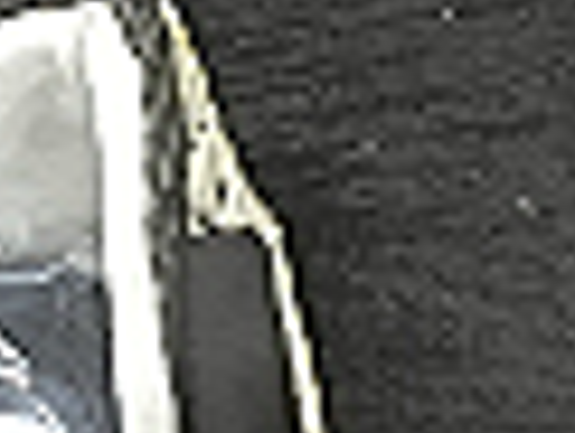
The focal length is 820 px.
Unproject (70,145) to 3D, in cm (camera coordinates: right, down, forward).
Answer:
(-5.7, -1.9, 21.1)

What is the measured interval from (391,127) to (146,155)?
196 mm

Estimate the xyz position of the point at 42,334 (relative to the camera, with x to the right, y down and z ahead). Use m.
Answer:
(-0.072, 0.035, 0.234)

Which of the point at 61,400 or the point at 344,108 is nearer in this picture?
the point at 61,400

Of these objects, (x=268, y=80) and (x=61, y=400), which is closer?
(x=61, y=400)

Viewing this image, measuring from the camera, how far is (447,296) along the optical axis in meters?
0.309

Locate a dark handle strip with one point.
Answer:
[230,409]

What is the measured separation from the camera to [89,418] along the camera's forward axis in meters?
0.225

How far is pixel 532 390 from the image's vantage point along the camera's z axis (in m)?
0.293

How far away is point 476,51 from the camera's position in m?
0.342

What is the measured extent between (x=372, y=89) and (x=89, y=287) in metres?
0.154

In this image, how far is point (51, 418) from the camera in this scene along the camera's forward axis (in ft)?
0.750

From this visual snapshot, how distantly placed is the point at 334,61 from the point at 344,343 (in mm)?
118

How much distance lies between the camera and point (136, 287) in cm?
14.4

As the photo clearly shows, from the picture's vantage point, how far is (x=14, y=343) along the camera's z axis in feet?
0.764

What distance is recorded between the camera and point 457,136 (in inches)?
13.03

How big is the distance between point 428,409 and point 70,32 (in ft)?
0.613
